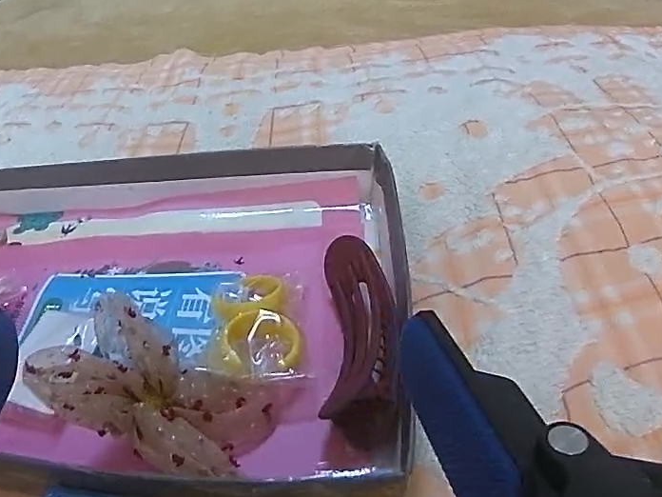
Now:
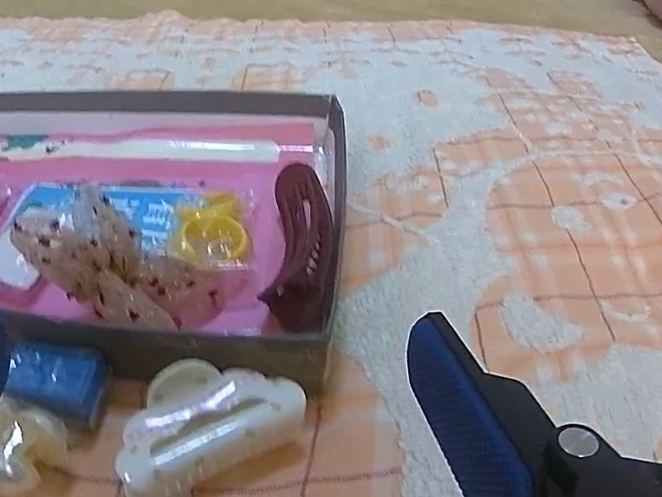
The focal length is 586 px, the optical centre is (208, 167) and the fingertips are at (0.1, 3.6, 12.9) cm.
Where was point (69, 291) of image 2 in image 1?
[101, 430]
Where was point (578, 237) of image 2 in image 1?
[660, 282]
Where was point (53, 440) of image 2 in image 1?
out of view
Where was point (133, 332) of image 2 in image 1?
[181, 482]
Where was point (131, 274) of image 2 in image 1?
[170, 397]
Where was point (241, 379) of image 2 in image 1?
out of view
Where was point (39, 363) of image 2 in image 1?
out of view
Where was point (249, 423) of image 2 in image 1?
out of view
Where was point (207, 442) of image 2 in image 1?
out of view
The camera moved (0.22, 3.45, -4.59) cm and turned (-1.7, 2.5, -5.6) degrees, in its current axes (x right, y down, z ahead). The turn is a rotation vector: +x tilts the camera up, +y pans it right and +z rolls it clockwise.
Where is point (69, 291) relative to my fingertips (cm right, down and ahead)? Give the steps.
In image 1: (101, 430)
Lens distortion: too large to triangulate
Depth by eye ~ 25.4 cm
Right of the camera ~ -6.2 cm
Down from the camera ~ 5.6 cm
Offset = (right, down, depth) - fingertips = (-6.2, 5.6, 25.4) - (0.1, 3.6, 12.9) = (-6.3, 2.0, 12.5) cm
Between the fingers? no
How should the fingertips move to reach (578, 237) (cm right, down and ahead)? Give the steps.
In image 1: (660, 282)
Lens distortion: too large to triangulate
Depth by eye ~ 29.0 cm
Right of the camera ~ 21.6 cm
Down from the camera ~ 4.1 cm
Offset = (right, down, depth) - fingertips = (21.6, 4.1, 29.0) - (0.1, 3.6, 12.9) = (21.5, 0.5, 16.1) cm
Between the fingers? no
